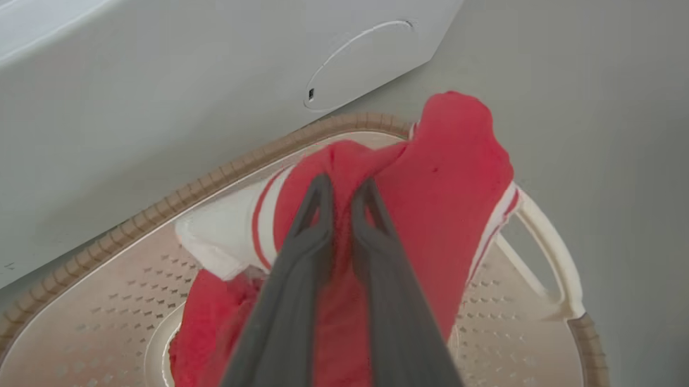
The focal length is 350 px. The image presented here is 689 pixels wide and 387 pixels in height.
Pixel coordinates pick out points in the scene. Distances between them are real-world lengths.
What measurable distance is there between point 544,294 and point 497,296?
4.8 centimetres

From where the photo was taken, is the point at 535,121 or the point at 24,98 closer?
the point at 24,98

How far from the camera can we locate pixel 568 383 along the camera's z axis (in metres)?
0.21

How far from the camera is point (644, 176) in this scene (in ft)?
1.26

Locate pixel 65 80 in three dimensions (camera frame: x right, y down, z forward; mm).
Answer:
(-127, -51, 152)

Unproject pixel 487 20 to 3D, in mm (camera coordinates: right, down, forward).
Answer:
(187, -227, 431)

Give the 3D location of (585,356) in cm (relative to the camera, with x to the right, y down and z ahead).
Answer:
(13.8, 9.3, 20.1)

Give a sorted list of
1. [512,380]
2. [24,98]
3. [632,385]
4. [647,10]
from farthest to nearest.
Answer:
[647,10] > [632,385] > [512,380] > [24,98]

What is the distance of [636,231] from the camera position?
1.215ft

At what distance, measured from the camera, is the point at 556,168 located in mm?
384

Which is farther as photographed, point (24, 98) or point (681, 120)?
point (681, 120)

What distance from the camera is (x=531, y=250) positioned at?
8.74 inches

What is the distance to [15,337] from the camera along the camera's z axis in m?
0.18

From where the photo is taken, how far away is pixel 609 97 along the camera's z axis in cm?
40.8

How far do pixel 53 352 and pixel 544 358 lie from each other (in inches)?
11.79

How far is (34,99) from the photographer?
0.15 metres

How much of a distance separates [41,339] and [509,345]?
11.90 inches

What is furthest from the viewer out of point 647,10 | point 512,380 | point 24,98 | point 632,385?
point 647,10

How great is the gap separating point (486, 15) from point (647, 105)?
228mm

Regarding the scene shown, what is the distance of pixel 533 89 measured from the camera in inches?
16.03

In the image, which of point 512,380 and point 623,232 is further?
point 623,232

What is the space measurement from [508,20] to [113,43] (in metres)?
0.46

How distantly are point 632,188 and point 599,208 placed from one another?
0.05 meters
